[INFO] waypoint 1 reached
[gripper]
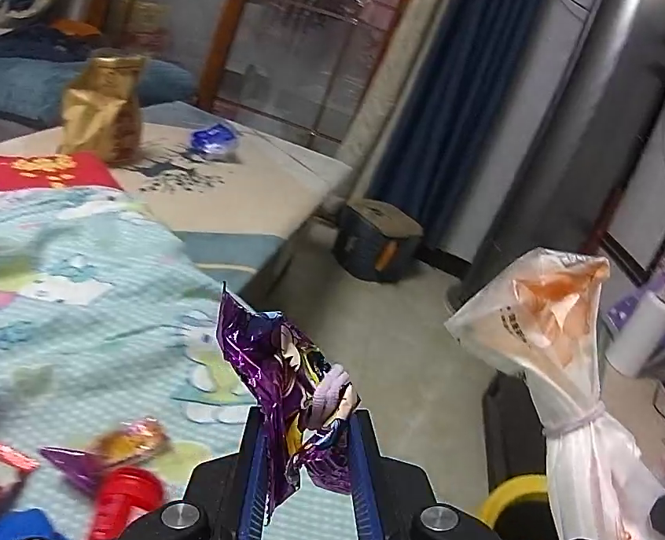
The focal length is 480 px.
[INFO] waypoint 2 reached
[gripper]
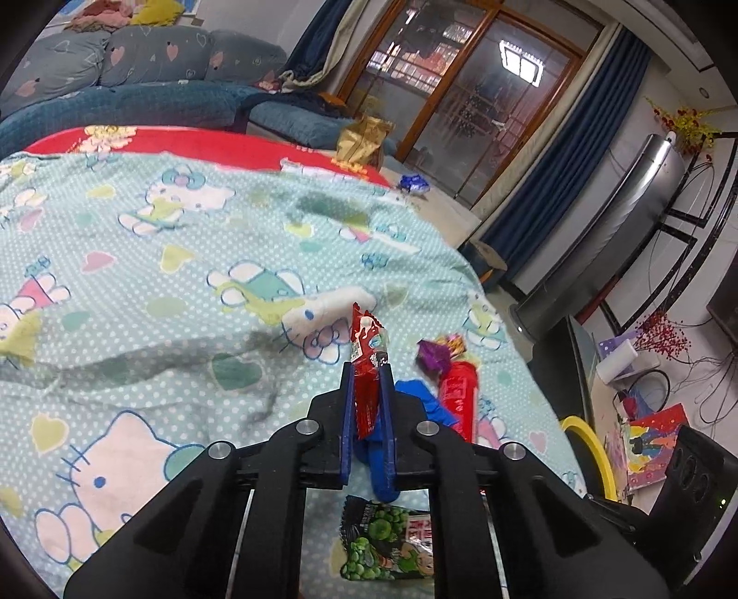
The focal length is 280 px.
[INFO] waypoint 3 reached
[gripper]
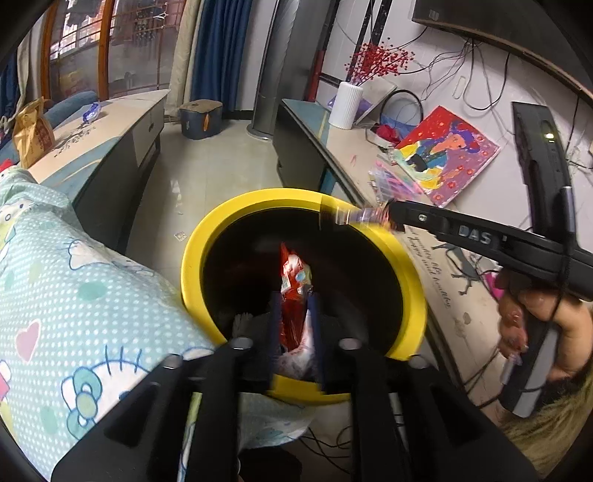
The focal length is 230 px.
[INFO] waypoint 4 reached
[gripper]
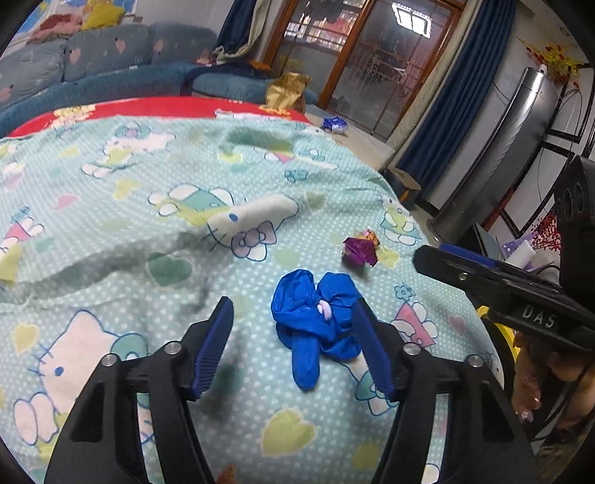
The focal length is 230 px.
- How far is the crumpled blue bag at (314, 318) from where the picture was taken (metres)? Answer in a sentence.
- The photo places the crumpled blue bag at (314, 318) at a depth of 0.129m.
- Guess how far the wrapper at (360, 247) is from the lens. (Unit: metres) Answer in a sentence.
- The distance between the lens and the wrapper at (360, 247) is 0.195m.
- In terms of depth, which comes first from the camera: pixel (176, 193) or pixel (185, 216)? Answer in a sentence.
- Of pixel (176, 193) and pixel (185, 216), the shallower in depth is pixel (185, 216).
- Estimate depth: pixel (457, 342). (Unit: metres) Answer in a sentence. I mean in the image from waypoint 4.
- Pixel (457, 342) lies at roughly 0.185m from the camera.
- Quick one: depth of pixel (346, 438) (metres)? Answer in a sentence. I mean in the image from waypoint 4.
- From the lens, pixel (346, 438) is about 0.104m away.
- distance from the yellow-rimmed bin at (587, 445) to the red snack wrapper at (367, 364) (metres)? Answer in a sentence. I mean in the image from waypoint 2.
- The estimated distance from the red snack wrapper at (367, 364) to the yellow-rimmed bin at (587, 445) is 0.582m.
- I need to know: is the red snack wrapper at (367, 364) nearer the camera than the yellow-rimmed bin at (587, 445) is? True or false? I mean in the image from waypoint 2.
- True
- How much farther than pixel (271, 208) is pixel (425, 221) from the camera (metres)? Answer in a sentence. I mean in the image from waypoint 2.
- Compared with pixel (271, 208), pixel (425, 221) is farther from the lens by 0.182m.
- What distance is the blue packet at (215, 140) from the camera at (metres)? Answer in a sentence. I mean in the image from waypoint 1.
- Looking through the camera, the blue packet at (215, 140) is about 1.210m away.
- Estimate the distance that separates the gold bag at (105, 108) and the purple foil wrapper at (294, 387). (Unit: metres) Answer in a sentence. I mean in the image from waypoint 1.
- distance from the gold bag at (105, 108) to the purple foil wrapper at (294, 387) is roughly 0.949m
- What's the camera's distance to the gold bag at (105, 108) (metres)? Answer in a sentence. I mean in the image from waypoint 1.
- The range from the camera to the gold bag at (105, 108) is 0.867m.
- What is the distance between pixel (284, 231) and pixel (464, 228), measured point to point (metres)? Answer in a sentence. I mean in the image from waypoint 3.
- A straight line from pixel (284, 231) to pixel (464, 228) would be 0.256m long.
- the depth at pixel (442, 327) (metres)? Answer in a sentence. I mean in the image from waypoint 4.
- Pixel (442, 327) has a depth from the camera of 0.194m.
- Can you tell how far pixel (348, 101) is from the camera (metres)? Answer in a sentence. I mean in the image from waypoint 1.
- From the lens, pixel (348, 101) is about 2.292m away.
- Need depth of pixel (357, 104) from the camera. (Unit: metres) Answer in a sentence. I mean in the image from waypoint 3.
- The scene depth at pixel (357, 104) is 0.748m.
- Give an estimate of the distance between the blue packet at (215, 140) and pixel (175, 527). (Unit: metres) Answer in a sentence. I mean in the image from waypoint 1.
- The distance of the blue packet at (215, 140) from pixel (175, 527) is about 1.237m.
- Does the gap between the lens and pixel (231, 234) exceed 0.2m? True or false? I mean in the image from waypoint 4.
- False
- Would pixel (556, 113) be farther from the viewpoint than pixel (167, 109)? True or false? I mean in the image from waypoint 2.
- True
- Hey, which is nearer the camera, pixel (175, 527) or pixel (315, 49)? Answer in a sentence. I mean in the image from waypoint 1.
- Of pixel (175, 527) and pixel (315, 49), the shallower in depth is pixel (175, 527).
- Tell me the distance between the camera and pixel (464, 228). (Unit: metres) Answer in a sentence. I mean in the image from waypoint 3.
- The z-distance from the camera to pixel (464, 228) is 0.102m.
